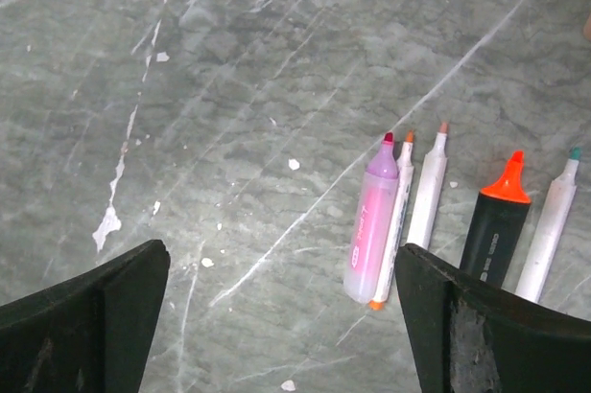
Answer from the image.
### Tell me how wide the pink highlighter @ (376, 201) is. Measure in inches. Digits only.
0.8

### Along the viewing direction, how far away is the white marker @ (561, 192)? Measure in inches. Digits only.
8.9

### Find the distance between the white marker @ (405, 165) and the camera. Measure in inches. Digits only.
9.5

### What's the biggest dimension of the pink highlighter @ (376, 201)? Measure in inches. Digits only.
4.0

